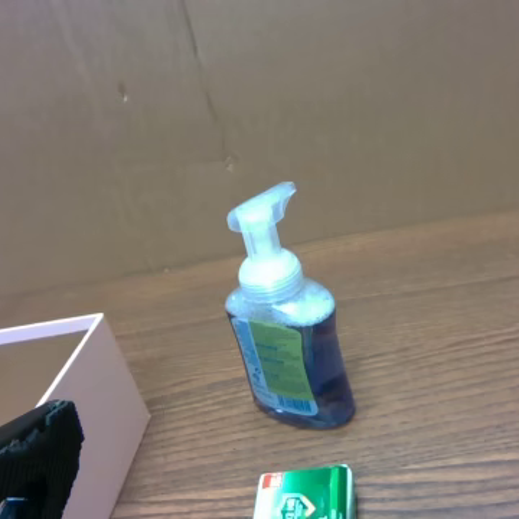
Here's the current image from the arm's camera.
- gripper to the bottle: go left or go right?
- Left.
